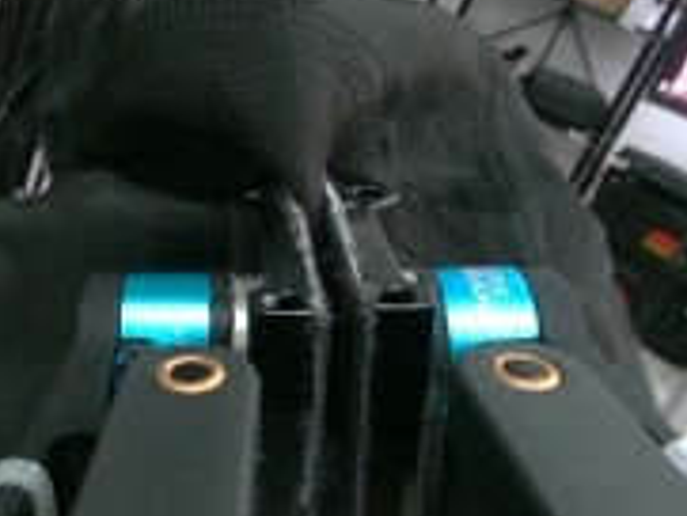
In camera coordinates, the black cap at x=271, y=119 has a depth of 117 millimetres.
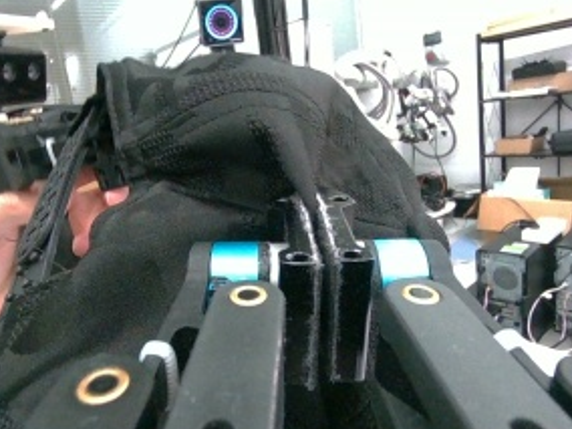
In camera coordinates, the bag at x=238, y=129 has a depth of 123 millimetres.
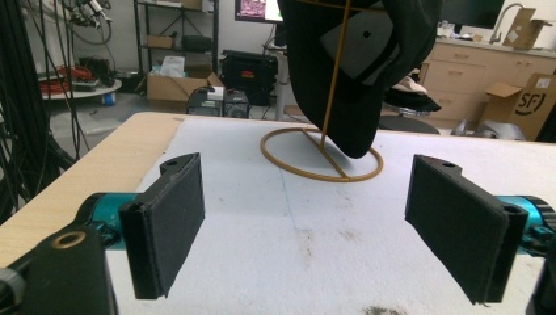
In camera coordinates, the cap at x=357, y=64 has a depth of 326 millimetres.
